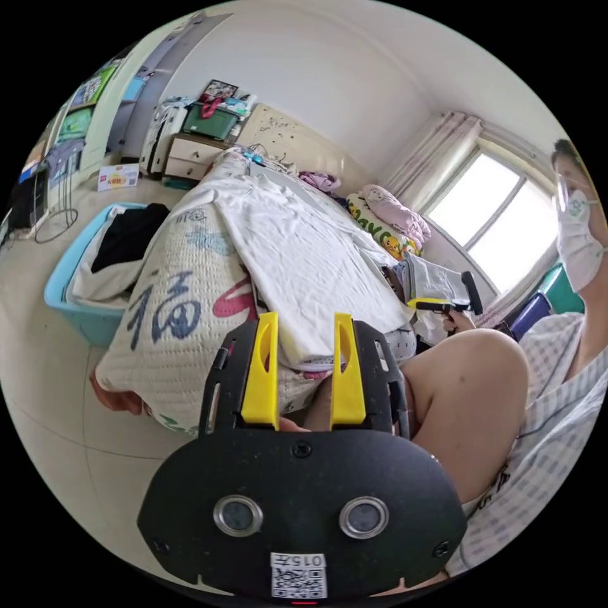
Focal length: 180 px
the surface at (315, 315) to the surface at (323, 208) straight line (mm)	1118
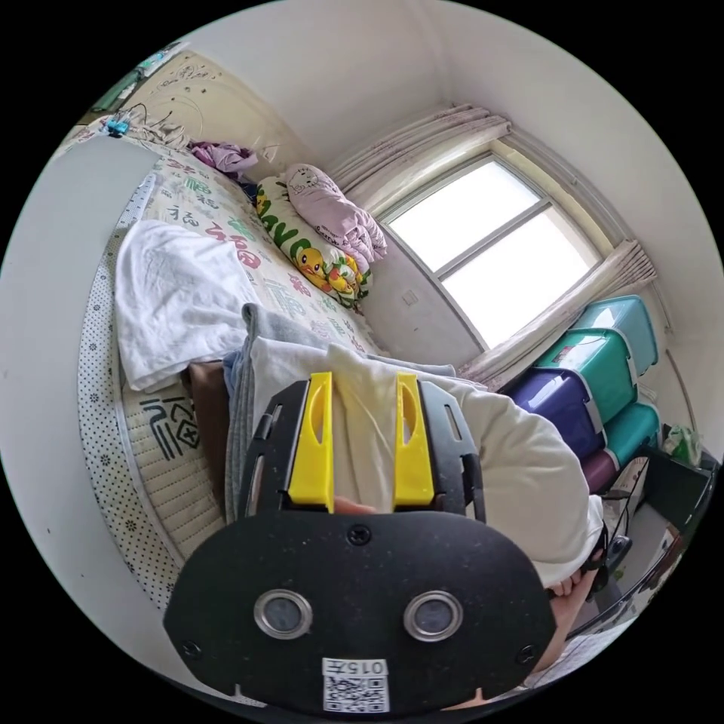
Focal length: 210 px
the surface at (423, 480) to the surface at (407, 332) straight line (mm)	1493
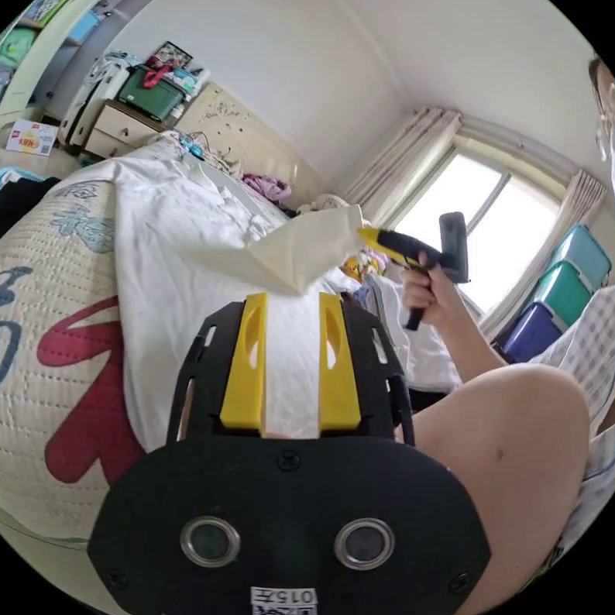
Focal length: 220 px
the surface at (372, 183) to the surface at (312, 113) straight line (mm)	1124
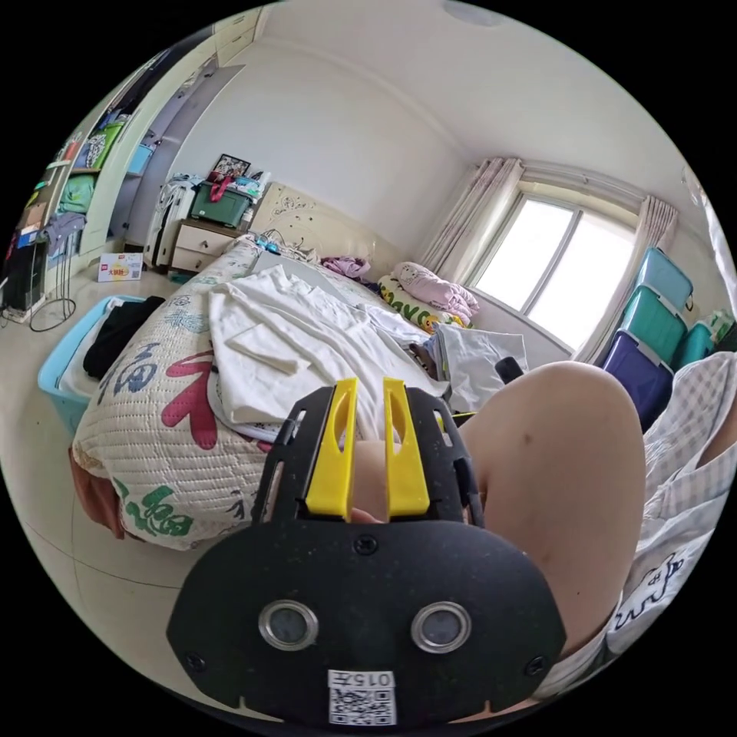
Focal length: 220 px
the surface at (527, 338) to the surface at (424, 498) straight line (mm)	2116
